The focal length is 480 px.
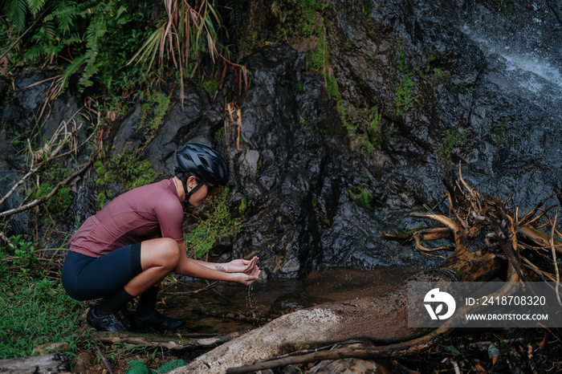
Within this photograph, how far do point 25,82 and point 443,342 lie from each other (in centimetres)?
623

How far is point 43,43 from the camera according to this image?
21.6 ft

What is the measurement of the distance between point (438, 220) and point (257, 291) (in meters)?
1.99

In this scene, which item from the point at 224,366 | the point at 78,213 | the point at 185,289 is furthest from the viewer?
the point at 78,213

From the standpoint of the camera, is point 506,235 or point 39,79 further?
point 39,79

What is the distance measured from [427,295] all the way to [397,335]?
32 cm

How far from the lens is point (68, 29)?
638 cm

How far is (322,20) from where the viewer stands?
6.27 metres

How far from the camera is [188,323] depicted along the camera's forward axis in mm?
3990

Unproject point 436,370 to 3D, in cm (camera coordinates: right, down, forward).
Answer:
(93, 110, 288)

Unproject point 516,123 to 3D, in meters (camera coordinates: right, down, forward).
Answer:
(2.64, -0.71, 5.40)

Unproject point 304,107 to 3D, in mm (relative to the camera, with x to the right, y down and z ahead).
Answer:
(297, -993, 6051)

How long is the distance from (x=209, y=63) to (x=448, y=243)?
3716 mm

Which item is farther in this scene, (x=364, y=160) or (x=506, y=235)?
(x=364, y=160)

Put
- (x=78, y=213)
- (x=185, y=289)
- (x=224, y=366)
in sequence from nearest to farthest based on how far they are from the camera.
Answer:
(x=224, y=366) < (x=185, y=289) < (x=78, y=213)

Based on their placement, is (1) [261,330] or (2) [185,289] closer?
(1) [261,330]

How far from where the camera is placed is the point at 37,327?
11.3 feet

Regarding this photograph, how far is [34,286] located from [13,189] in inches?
64.0

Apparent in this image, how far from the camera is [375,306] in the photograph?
9.61ft

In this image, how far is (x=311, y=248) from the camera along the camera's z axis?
5.35 m

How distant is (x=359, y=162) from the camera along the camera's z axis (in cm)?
591

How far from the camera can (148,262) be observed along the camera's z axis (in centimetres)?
322

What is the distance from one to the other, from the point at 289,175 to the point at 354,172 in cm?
82
